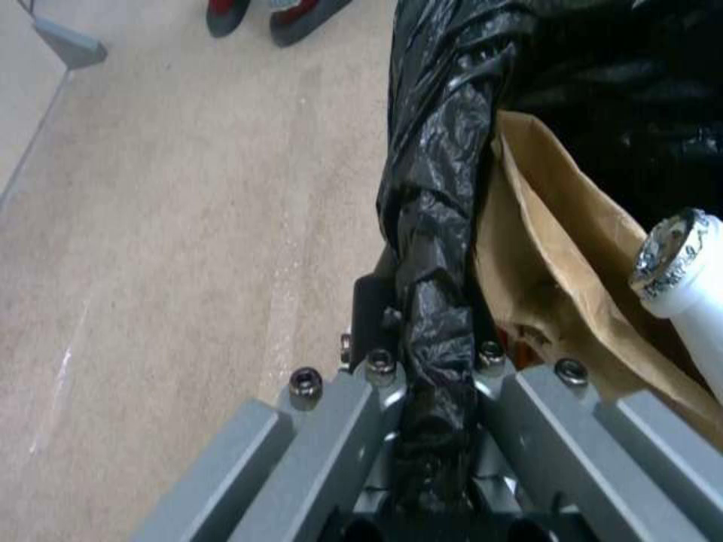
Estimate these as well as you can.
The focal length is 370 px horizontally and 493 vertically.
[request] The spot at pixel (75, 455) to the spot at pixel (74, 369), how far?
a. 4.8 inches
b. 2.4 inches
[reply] a. 4.8 inches
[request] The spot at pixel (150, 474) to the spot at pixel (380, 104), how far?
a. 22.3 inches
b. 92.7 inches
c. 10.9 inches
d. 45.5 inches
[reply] a. 22.3 inches
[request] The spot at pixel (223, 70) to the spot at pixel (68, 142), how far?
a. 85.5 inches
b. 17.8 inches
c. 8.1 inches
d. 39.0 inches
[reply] b. 17.8 inches
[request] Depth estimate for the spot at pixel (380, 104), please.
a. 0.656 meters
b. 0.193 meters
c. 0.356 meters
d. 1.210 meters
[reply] a. 0.656 meters
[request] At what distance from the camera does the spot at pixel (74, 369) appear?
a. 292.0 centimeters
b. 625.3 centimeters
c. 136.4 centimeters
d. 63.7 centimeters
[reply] d. 63.7 centimeters
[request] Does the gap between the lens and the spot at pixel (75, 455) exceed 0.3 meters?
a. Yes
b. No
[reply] a. Yes
